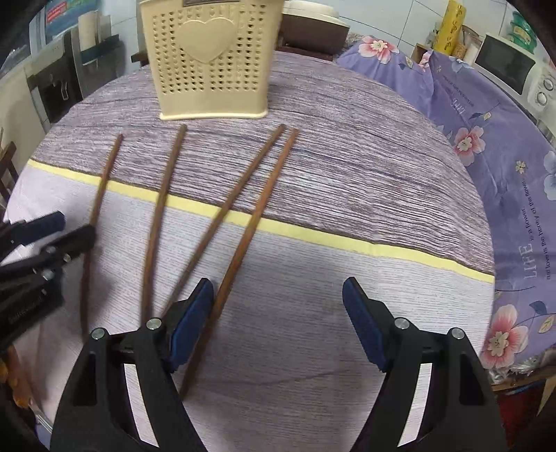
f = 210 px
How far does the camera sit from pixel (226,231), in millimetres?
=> Roughly 143 millimetres.
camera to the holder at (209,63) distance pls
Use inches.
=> Estimated at 6.3 inches.
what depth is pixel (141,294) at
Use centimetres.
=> Close to 11.0 centimetres.
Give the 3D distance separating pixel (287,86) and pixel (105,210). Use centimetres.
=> Roughly 30.0 centimetres.
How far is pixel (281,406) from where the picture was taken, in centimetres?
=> Pixel (281,406) sits about 8.7 centimetres away.
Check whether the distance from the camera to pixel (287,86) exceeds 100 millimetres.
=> yes
